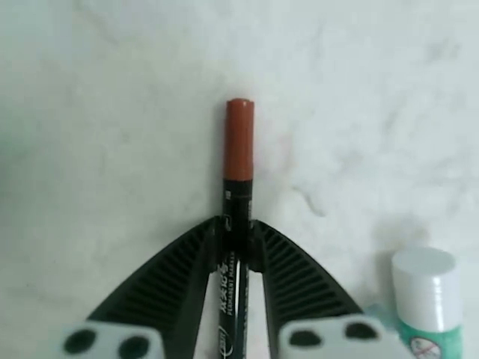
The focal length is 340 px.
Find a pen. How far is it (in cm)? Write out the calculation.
Pixel: (240, 142)
Opposite edges: (223, 228), (250, 229)
Span in pixels = √((250 − 223)² + (229 − 228)²) = 27 px
Physical span ≈ 1.0 cm
Distance = focal length × physical span / span in pixels = 340 × 1.0 / 27 = 12.6 cm
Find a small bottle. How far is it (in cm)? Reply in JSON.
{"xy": [423, 280], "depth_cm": 12.6}
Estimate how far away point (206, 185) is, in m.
0.13
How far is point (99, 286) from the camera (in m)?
0.14
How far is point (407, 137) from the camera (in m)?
0.13
